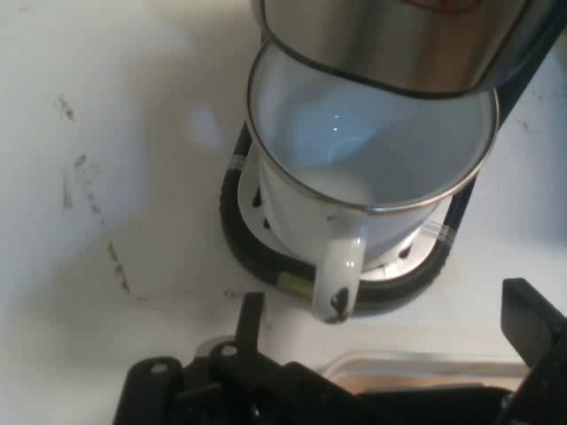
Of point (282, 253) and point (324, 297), point (324, 297) is higher.
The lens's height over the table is 24.7 cm.
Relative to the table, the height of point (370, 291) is 2.0 cm.
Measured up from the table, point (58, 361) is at 0.0 cm.
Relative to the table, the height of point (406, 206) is 9.6 cm.
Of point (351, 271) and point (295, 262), point (295, 262) is lower.
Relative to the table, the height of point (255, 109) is 9.9 cm.
